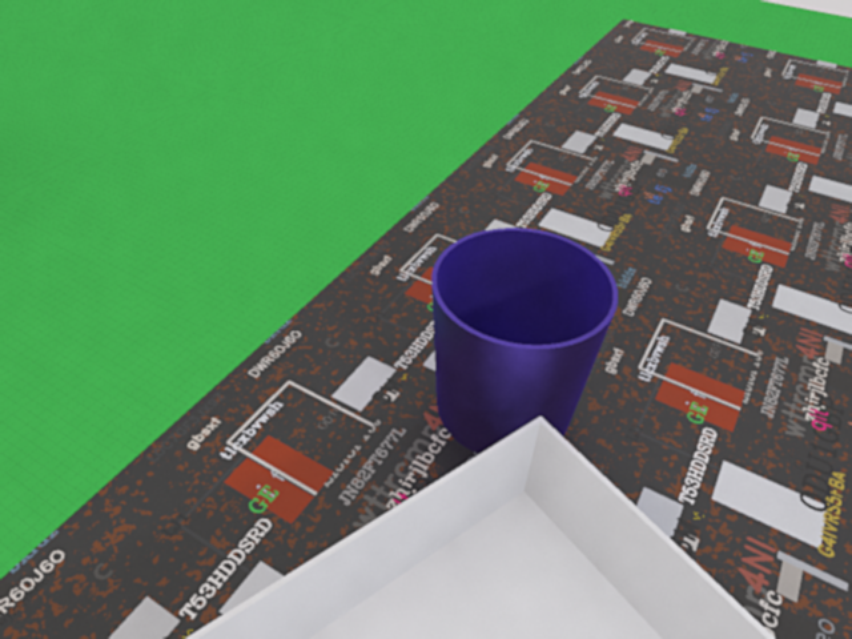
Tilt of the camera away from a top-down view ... 46°
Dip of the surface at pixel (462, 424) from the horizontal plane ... 86°
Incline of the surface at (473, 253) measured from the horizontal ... 86°
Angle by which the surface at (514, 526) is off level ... 0°
